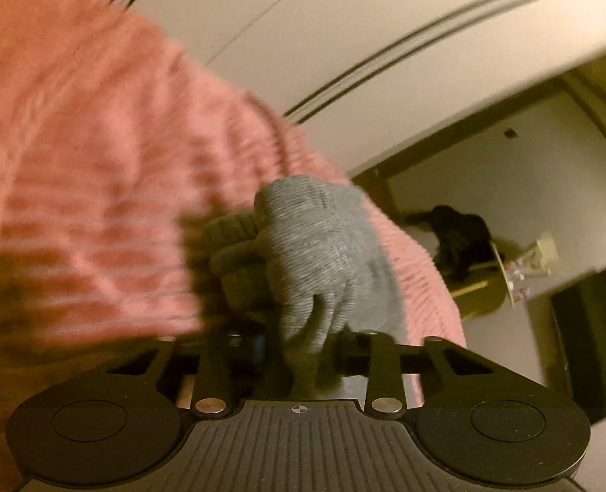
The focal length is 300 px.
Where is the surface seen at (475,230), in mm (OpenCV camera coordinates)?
(1149, -105, 1766)

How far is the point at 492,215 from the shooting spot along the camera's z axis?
1.876m

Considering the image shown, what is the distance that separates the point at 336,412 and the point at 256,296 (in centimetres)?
7.3

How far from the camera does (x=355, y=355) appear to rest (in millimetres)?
100

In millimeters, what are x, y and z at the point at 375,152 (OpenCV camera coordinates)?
(333, -426, 1301)

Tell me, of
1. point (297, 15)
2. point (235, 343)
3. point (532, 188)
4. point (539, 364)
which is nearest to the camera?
point (235, 343)

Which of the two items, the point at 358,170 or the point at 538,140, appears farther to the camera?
the point at 538,140

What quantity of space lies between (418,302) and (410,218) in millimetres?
1608

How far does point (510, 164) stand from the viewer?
6.103 feet

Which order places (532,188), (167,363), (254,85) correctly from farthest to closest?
1. (532,188)
2. (254,85)
3. (167,363)

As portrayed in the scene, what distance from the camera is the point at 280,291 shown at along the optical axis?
119 mm

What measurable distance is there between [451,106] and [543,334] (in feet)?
5.039

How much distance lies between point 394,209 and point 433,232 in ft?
1.978

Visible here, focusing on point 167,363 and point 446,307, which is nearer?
point 167,363

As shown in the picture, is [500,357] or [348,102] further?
[500,357]

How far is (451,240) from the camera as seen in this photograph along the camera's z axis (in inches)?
67.36

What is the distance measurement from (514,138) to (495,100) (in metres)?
1.179

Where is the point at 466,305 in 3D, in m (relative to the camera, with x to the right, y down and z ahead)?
(1.103, 0.396, 1.787)

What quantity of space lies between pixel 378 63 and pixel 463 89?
423 mm

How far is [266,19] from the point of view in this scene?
0.711 meters

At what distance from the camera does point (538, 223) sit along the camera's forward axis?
5.329 ft

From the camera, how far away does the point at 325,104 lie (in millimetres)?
1022

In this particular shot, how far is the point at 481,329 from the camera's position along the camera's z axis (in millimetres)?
1720
